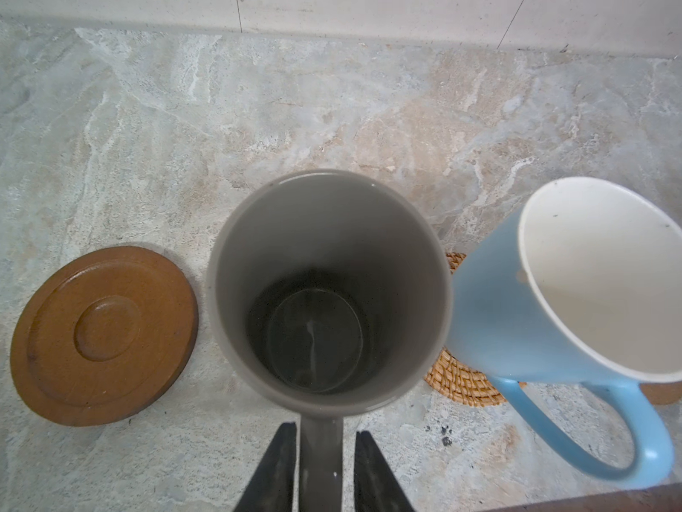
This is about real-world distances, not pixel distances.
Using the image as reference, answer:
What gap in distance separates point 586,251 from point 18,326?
1.103 feet

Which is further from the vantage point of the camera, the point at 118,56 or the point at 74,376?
the point at 118,56

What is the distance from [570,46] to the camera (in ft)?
1.327

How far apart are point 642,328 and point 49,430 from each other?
318mm

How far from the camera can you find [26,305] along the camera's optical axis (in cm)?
17.4

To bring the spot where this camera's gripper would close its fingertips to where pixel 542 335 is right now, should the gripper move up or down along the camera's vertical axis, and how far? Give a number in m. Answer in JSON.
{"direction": "up", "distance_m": 0.025}

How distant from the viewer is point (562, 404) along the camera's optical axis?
202mm

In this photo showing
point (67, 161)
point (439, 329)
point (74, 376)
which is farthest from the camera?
point (67, 161)

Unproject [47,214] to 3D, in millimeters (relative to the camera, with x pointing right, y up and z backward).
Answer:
(-228, 30, -210)

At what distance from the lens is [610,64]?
1.224ft

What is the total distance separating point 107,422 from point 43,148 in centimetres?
22.6

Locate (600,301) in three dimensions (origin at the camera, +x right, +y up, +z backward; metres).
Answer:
(0.137, -0.023, -0.159)

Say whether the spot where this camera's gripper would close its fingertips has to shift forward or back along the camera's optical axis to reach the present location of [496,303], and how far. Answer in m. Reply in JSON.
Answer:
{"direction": "forward", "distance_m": 0.045}

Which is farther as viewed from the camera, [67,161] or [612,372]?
[67,161]

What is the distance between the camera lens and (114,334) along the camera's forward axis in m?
0.178

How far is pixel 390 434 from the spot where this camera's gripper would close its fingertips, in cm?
10.9

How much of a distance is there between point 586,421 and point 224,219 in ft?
0.966

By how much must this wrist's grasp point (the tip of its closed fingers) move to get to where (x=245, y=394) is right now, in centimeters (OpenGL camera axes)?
(-5.7, -3.0, -8.6)

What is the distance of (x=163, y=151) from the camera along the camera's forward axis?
24.7 centimetres

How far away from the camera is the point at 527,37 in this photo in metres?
0.393

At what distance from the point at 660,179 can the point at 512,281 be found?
311mm

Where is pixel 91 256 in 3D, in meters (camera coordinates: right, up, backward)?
(-0.175, 0.000, -0.192)

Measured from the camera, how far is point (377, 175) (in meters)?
0.266

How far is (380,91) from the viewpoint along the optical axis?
311 millimetres

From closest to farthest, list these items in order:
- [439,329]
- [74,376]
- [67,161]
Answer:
[439,329] < [74,376] < [67,161]

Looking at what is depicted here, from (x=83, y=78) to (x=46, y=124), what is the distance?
59mm

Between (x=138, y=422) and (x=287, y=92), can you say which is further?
(x=287, y=92)
